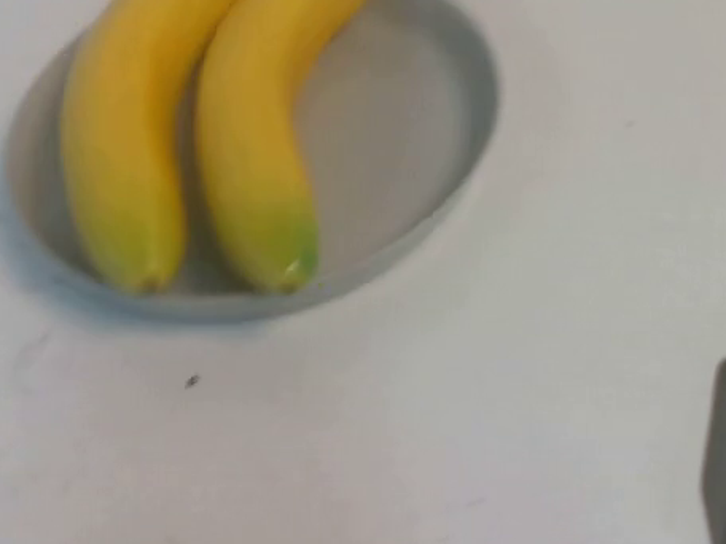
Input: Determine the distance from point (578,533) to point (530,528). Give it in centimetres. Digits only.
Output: 1.3
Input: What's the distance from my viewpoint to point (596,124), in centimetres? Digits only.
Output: 36.4
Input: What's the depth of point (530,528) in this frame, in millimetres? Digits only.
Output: 270
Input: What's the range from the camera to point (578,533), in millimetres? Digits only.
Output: 268
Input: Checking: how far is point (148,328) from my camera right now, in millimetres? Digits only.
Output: 323
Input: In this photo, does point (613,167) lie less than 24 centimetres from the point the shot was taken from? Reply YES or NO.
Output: NO
